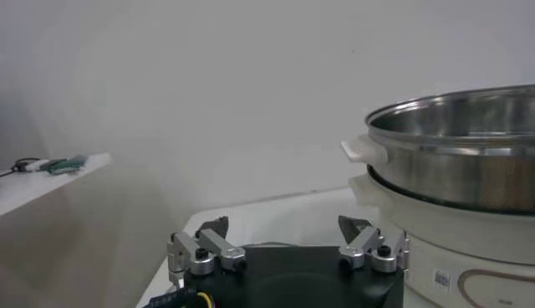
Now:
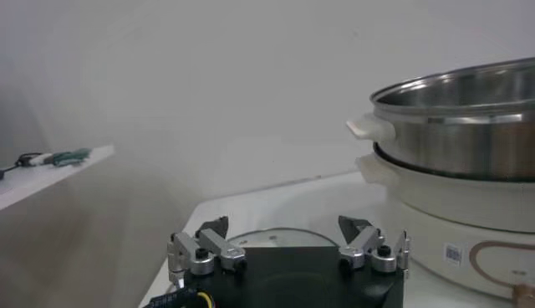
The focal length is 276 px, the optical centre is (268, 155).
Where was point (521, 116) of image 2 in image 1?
[509, 150]
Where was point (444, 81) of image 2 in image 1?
[438, 104]
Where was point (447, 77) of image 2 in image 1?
[441, 100]
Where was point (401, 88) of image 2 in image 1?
[396, 109]
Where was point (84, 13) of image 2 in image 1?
[87, 22]
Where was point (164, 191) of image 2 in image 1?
[159, 199]
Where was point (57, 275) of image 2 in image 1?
[47, 280]
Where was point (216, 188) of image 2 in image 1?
[212, 198]
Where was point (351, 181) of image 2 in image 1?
[346, 196]
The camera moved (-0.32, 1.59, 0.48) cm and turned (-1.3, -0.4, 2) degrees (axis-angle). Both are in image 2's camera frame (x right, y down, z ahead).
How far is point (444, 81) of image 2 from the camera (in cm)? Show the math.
In image 1: (438, 104)
Lens distortion: small
Without the rotation = (438, 104) rotated by (1.3, 0.4, -2) degrees = (439, 91)
Shift in y = 91 - 81 = 10 px
Pixels from centre = 91 - 155 = -64 px
Depth = (focal length × move down - pixels from centre × move ahead) / shift = (276 × 1.59 - (-64) × 0.48) / 10 = (438.84 - (-30.72)) / 10 = 469.56 / 10 = 47.0 cm
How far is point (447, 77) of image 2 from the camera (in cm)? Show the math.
In image 1: (441, 100)
Lens distortion: small
Without the rotation = (441, 100) rotated by (1.3, 0.4, -2) degrees = (442, 87)
Shift in y = 87 - 77 = 10 px
Pixels from centre = 87 - 155 = -68 px
Depth = (focal length × move down - pixels from centre × move ahead) / shift = (276 × 1.59 - (-68) × 0.48) / 10 = (438.84 - (-32.64)) / 10 = 471.48 / 10 = 47.1 cm
